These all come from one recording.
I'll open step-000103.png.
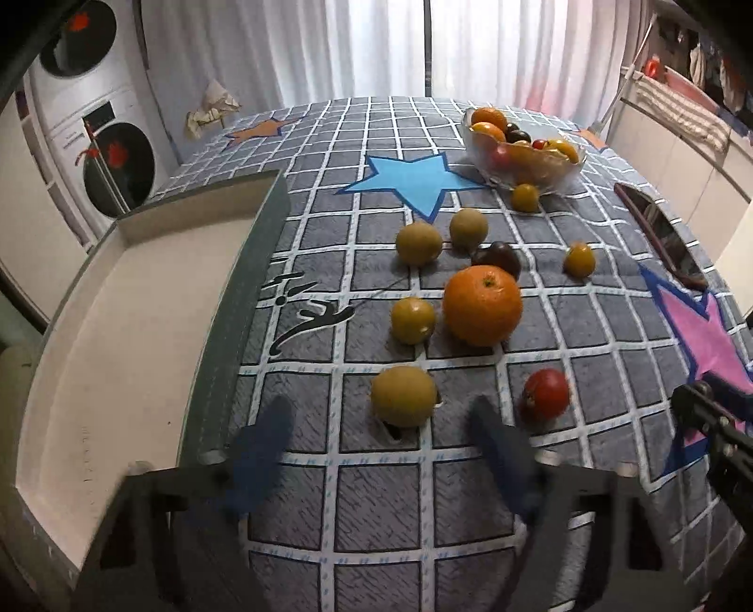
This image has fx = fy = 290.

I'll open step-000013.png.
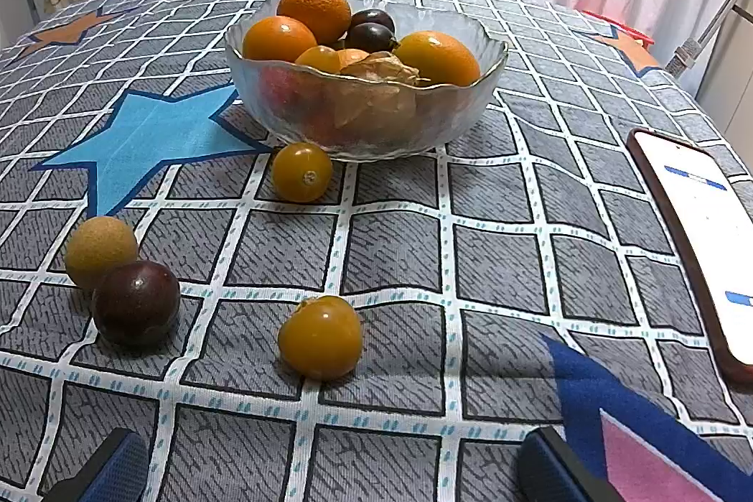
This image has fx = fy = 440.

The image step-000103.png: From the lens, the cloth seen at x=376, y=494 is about 4 inches away.
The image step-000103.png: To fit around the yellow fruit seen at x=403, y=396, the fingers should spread 1 inch.
